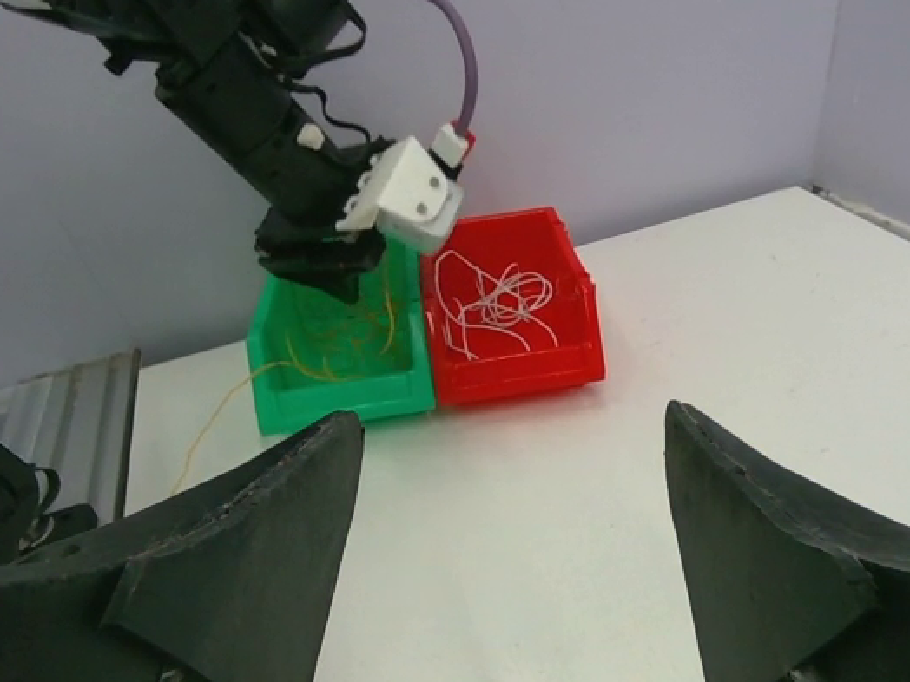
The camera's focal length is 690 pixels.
Query: Point to a red plastic bin, then give the depth in cm. It may not be in the frame, in which case answer "None".
Result: <532, 321>, 56.1 centimetres
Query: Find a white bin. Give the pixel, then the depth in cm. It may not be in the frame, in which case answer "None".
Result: None
